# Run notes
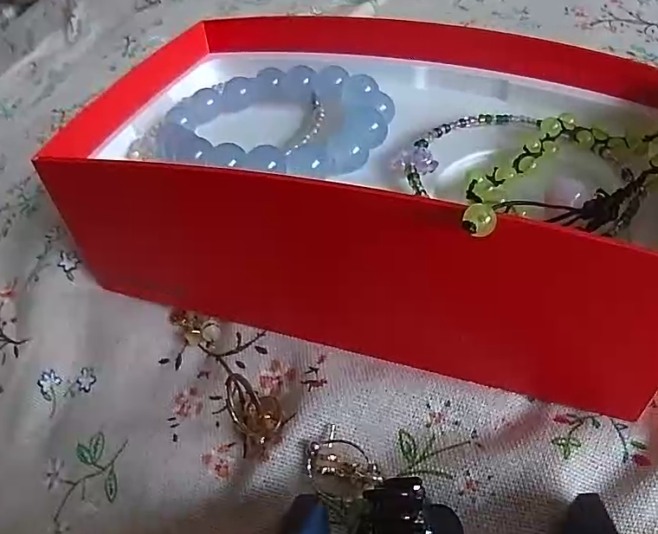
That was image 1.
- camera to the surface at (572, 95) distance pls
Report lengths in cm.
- 14.9 cm
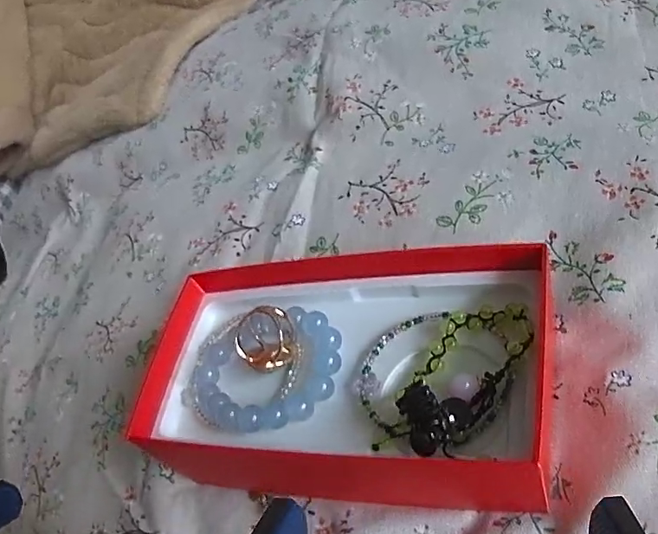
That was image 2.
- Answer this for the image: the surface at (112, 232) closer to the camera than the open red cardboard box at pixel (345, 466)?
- no
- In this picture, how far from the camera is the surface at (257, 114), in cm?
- 43.6 cm
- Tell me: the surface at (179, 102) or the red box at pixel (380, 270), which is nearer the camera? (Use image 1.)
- the red box at pixel (380, 270)
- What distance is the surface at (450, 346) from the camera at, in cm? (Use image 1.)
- 12.3 cm
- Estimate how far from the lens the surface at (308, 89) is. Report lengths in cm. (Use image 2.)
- 41.2 cm
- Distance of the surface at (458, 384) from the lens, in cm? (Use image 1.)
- 13.2 cm
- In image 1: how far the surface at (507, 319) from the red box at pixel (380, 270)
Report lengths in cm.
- 2.9 cm
